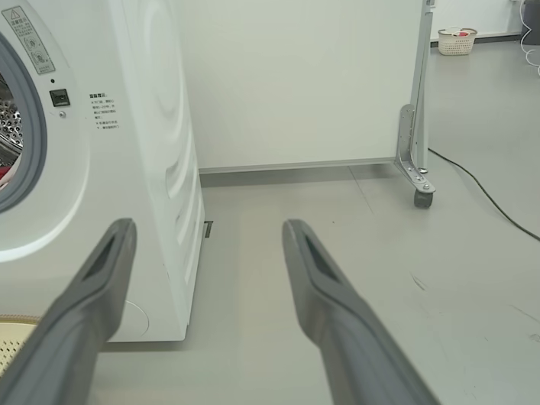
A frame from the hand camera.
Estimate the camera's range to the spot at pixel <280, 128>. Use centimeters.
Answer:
106.3
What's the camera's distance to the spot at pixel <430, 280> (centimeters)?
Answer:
80.8
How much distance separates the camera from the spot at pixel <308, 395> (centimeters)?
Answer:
57.5
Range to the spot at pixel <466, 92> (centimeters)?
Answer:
186.4
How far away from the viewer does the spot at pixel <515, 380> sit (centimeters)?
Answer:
61.1
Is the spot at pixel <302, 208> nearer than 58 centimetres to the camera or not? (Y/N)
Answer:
N
